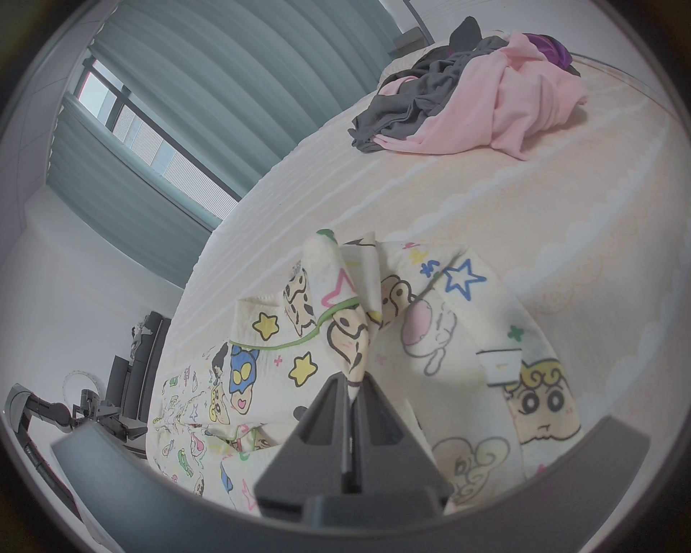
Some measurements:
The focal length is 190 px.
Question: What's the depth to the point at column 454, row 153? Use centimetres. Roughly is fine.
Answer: around 16 cm

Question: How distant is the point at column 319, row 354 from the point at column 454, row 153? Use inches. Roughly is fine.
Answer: around 9 in

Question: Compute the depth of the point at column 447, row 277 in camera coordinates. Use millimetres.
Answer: around 102 mm

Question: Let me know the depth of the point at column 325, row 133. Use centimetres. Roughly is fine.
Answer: around 64 cm

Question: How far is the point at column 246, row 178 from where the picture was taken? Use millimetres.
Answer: around 1285 mm

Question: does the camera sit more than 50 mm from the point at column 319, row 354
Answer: yes

